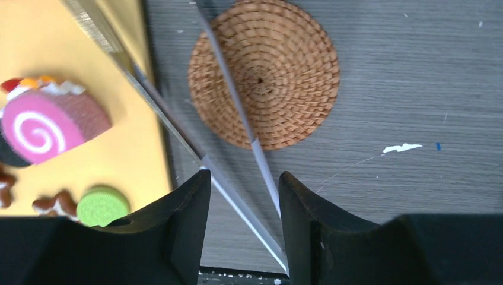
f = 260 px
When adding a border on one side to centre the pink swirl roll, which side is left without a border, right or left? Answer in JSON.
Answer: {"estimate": "right"}
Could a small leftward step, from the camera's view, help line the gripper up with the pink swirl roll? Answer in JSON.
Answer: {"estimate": "yes"}
